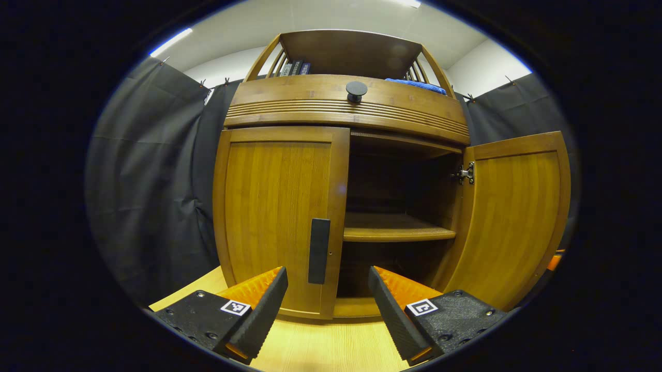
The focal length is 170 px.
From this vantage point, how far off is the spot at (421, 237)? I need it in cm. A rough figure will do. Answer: I'd estimate 29 centimeters.
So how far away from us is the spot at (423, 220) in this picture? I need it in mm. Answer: That's 440 millimeters.
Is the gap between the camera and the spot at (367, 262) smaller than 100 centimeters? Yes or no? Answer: Yes
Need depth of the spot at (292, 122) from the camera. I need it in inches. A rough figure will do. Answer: It's roughly 11 inches from the lens.
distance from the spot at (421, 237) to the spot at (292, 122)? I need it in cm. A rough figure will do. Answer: My estimate is 37 centimeters.
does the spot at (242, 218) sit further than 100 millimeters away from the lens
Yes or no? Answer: Yes
